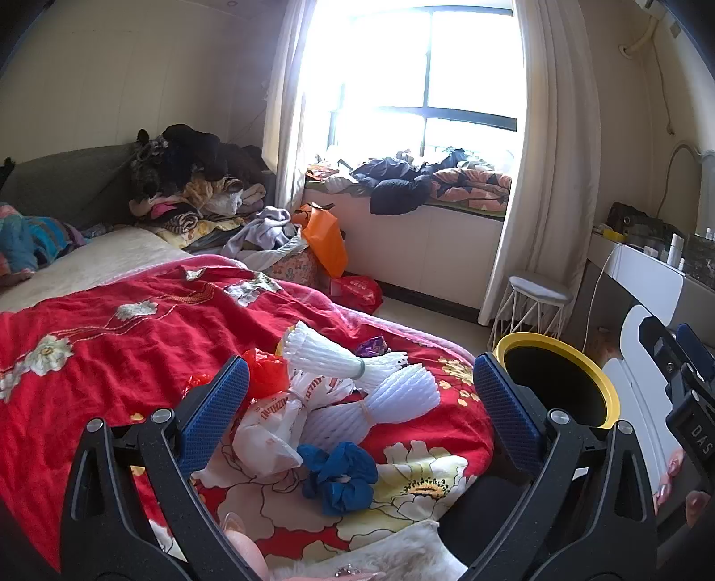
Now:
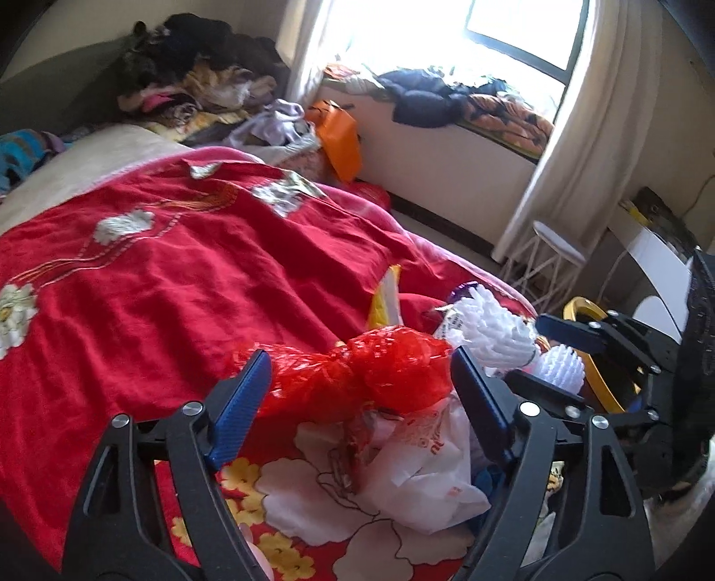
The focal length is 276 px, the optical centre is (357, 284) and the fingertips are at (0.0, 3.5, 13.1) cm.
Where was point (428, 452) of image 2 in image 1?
[258, 415]
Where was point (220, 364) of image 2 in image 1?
[182, 383]
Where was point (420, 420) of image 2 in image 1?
[263, 400]
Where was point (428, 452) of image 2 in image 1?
[259, 415]
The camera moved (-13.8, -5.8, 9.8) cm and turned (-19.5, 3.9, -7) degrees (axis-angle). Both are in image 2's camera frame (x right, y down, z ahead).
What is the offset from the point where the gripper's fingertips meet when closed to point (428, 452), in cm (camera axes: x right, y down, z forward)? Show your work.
In image 1: (258, 415)
Lens distortion: too large to triangulate
Depth ~ 11.6 cm
Right of the camera ~ 3.5 cm
Down from the camera ~ 8.4 cm
From the fingertips = (right, down, depth) - fingertips = (3.5, 8.4, 11.6) - (0.0, 3.5, 13.1) = (3.5, 4.9, -1.5) cm
Between the fingers? no
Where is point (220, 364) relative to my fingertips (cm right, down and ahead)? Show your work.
In image 1: (182, 383)
Lens distortion: too large to triangulate
Depth ~ 17.5 cm
Right of the camera ~ -9.9 cm
Down from the camera ~ 5.7 cm
From the fingertips = (right, down, depth) - fingertips = (-9.9, 5.7, 17.5) - (0.0, 3.5, 13.1) = (-9.9, 2.2, 4.4) cm
Between the fingers? no
